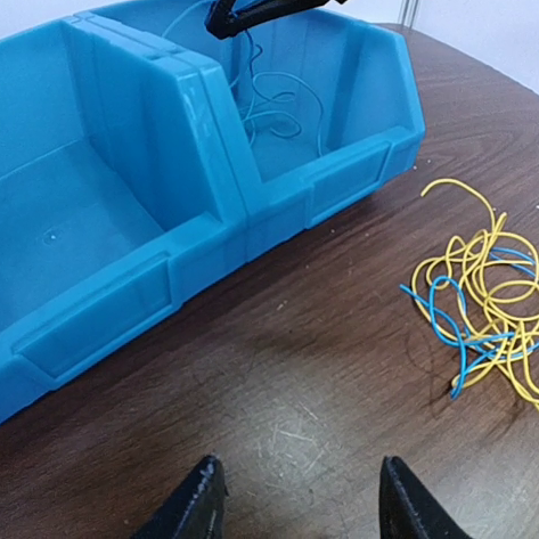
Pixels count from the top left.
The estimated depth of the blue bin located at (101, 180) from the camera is 25 cm.
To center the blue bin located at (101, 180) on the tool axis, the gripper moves 15 cm left and 5 cm up.
